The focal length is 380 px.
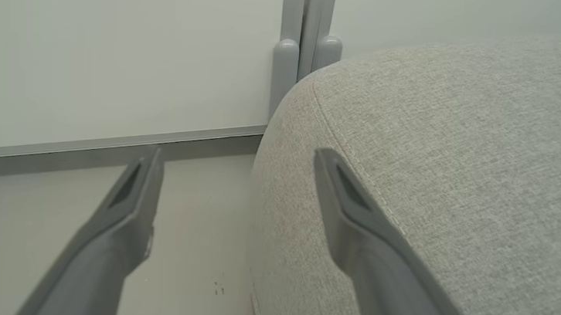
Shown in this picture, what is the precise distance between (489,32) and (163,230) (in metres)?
0.613

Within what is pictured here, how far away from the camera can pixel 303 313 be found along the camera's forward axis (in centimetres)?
23.3

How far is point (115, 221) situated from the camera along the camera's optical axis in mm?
80

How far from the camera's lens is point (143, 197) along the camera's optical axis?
9.0 cm

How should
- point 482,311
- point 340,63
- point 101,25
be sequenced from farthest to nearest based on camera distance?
point 101,25 → point 340,63 → point 482,311

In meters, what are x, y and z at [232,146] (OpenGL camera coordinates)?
(-0.092, 0.021, -0.719)

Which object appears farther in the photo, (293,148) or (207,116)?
(207,116)

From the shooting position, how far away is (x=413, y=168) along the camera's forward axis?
217 millimetres

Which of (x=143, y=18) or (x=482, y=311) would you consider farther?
(x=143, y=18)

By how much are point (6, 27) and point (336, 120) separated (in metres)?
0.464

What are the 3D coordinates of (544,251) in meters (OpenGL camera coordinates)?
(0.107, -0.038, -0.172)

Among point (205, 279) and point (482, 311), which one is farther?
point (205, 279)

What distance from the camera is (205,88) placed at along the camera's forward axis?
0.586m

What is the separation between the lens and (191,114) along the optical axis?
2.003 feet

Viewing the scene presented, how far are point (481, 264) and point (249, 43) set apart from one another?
1.501ft

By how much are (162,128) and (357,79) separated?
41.1 cm

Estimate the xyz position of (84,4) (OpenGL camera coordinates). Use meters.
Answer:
(-0.257, 0.202, -0.455)

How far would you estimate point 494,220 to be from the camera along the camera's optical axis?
0.186m

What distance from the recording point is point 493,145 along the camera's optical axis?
216 millimetres

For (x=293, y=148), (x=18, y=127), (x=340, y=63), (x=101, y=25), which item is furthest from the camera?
(x=18, y=127)

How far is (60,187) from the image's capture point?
60.4cm

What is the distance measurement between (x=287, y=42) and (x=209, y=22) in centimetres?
12.0

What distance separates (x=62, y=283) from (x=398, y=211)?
0.169 m
